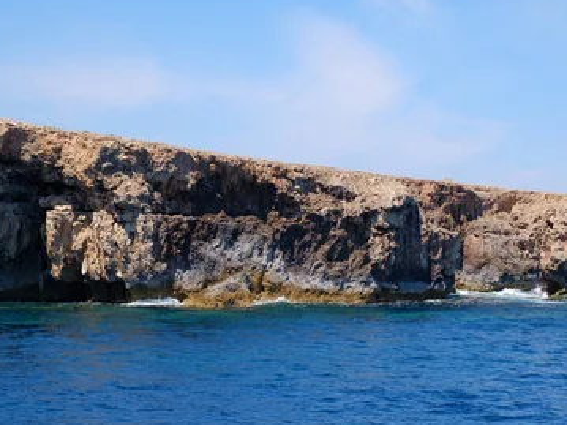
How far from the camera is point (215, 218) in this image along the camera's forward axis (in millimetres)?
47310

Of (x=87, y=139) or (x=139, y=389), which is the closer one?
(x=139, y=389)

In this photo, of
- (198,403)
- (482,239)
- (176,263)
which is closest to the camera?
(198,403)

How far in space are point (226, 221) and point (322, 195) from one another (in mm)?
6842

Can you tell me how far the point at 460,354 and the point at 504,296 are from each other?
2845 cm

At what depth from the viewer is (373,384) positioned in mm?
25035

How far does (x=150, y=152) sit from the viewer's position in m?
45.0

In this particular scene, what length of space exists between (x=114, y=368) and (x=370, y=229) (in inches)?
1029

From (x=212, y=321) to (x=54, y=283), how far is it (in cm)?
1237

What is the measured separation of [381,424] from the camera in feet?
66.0

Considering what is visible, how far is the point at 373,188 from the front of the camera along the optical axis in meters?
52.2

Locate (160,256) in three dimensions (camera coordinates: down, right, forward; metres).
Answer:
(2.43, -6.73, 45.04)

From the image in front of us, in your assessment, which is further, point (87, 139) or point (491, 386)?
point (87, 139)

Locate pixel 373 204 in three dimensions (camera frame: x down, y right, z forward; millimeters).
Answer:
(-488, 5588, 50125)

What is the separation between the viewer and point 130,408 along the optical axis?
844 inches

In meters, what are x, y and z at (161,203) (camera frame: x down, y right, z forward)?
(-0.52, -6.72, 45.55)

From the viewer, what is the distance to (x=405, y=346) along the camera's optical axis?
32850 mm

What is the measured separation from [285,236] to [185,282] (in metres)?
6.84

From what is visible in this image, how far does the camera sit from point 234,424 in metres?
20.0

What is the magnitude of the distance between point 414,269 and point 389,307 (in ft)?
15.7

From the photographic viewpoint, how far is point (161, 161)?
4487 centimetres

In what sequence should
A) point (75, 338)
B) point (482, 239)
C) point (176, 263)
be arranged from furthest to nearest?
point (482, 239) → point (176, 263) → point (75, 338)

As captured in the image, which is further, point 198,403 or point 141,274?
point 141,274
